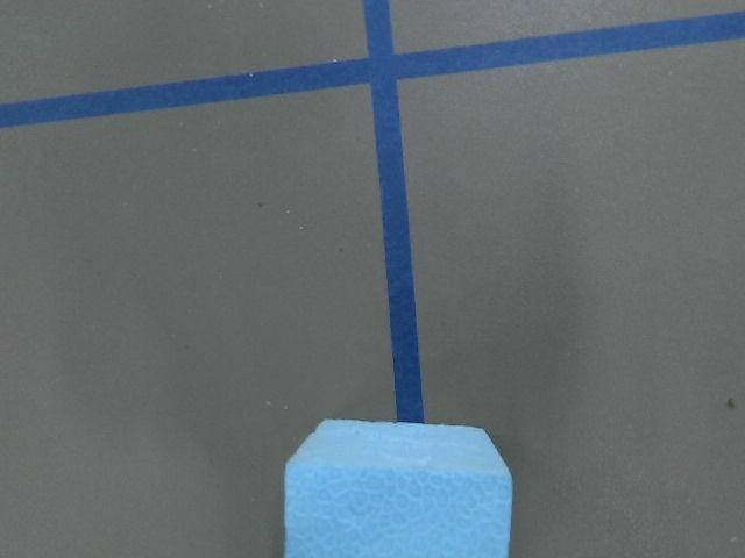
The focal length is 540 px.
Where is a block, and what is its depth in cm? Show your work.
Pixel: (376, 488)
Edge pixels: (285, 489), (511, 489)
Apparent size = 511 - 285 = 226 px
True size: about 5.5 cm
Depth = focal length * true size / apparent size = 540 * 5.5 / 226 = 13.1 cm
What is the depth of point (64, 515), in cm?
21.2
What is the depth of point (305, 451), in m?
0.146
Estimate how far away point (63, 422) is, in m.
0.214
